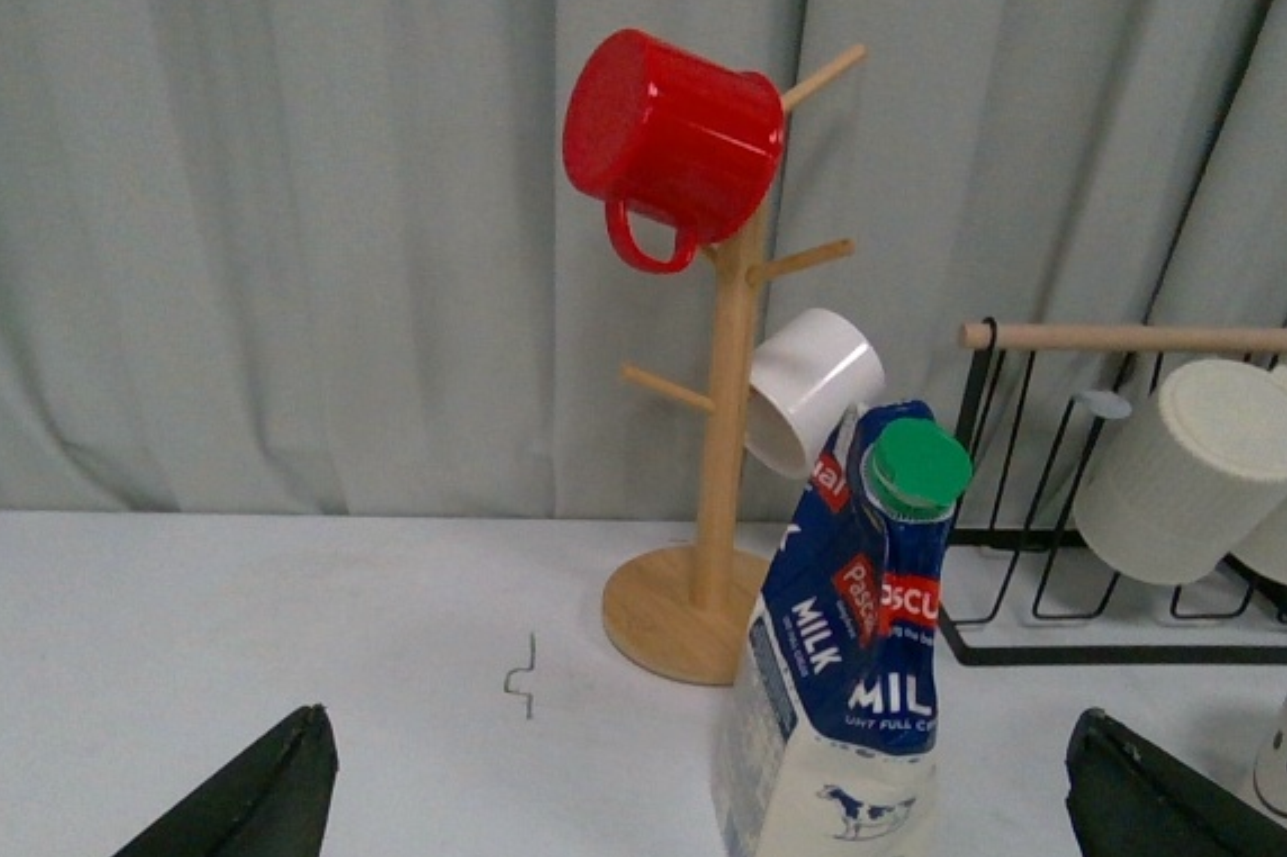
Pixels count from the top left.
the cup located at (671, 131) how wide
9.0 centimeters.
